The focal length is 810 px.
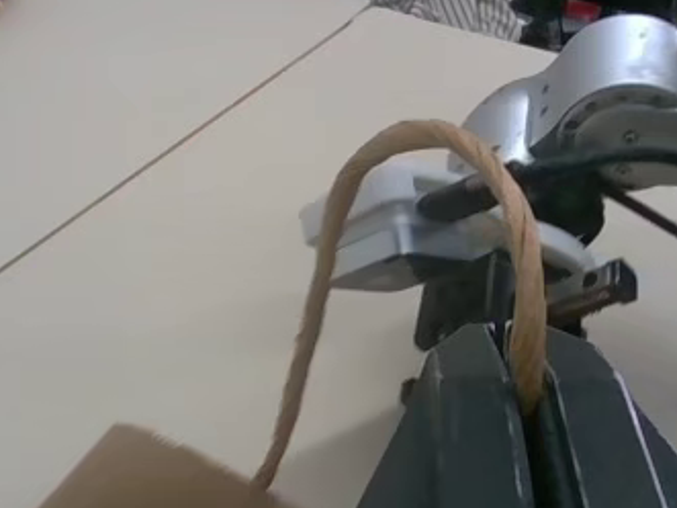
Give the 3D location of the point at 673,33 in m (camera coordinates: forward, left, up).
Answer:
(0.296, -0.126, 0.083)

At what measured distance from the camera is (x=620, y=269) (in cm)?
25.3

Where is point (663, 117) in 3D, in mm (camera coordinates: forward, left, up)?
(281, -116, 49)

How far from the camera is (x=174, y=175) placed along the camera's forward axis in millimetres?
503

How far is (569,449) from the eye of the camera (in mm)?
66

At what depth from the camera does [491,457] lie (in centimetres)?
6.4

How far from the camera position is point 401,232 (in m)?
0.25

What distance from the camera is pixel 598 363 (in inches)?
3.01

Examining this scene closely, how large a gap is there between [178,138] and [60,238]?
0.405ft

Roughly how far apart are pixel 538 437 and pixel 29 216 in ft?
1.43

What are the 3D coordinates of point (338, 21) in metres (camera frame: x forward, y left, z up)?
(0.732, -0.001, 0.207)

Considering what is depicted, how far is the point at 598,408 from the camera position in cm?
7.0

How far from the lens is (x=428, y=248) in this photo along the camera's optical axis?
0.825ft

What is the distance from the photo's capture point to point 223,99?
589mm
